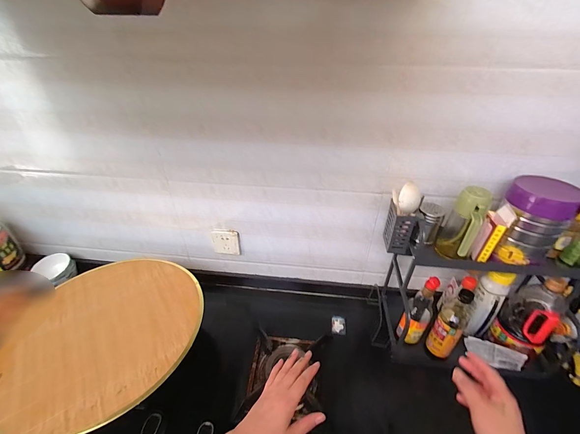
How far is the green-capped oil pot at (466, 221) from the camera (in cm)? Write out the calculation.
Edge pixels: (480, 187), (446, 257)
Real size: about 18.2 cm
Size in pixels = sqrt((480 - 446)^2 + (257 - 187)^2) = 78 px
Focal length: about 270 px
Distance from the camera = focal length * real size / size in pixels = 270 * 18.2 / 78 = 63.0 cm
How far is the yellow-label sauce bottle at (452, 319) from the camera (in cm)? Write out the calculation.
Edge pixels: (468, 289), (435, 357)
Real size: about 19.9 cm
Size in pixels = sqrt((468 - 435)^2 + (357 - 289)^2) = 76 px
Distance from the camera = focal length * real size / size in pixels = 270 * 19.9 / 76 = 70.7 cm
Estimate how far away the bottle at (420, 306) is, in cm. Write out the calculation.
Edge pixels: (437, 277), (404, 341)
Real size: about 19.7 cm
Size in pixels = sqrt((437 - 404)^2 + (341 - 277)^2) = 72 px
Distance from the camera = focal length * real size / size in pixels = 270 * 19.7 / 72 = 73.9 cm
